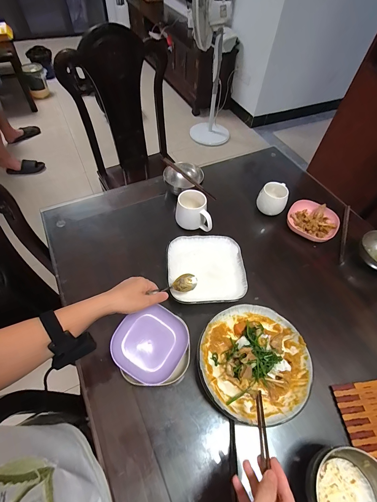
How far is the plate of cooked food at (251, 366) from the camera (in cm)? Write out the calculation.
Edge pixels: (255, 305), (255, 426)
True span ≈ 25.1 cm
Apparent span = 426 − 305 = 121 px
Focal length ≈ 250 px
Distance = focal length × true span ÷ apparent span = 250 × 25.1 ÷ 121 = 51.9 cm
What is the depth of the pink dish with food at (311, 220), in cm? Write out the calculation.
Edge pixels: (286, 221), (339, 221)
True span ≈ 16.5 cm
Apparent span = 339 − 286 = 53 px
Distance = focal length × true span ÷ apparent span = 250 × 16.5 ÷ 53 = 77.8 cm
